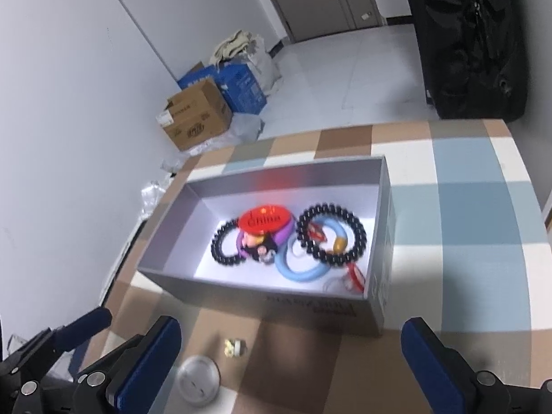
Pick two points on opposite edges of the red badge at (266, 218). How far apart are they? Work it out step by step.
Real size ~ 4.2 cm
Opposite edges: (238, 223), (290, 215)
Size in the image = sqrt((290 - 238)**2 + (223 - 215)**2) = 53 px
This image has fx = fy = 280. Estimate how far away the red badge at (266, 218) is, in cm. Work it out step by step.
Depth = focal length * real size / size in the image = 280 * 4.2 / 53 = 22.2 cm
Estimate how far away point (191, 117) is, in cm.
101.8
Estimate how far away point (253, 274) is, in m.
0.226
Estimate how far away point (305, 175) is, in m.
0.196
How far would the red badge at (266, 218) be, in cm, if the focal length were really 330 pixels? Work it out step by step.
Depth = focal length * real size / size in the image = 330 * 4.2 / 53 = 26.2 cm
